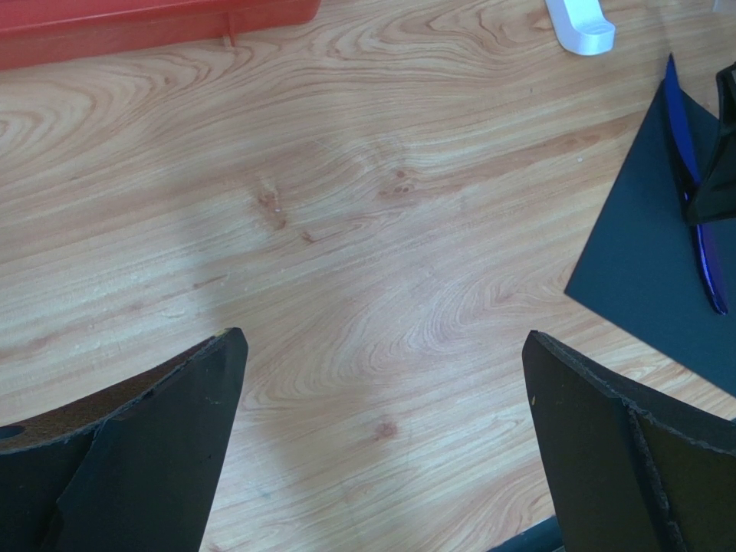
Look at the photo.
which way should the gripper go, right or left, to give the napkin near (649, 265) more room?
left
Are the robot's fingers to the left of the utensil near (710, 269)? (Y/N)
Y
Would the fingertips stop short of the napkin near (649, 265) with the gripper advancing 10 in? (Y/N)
N
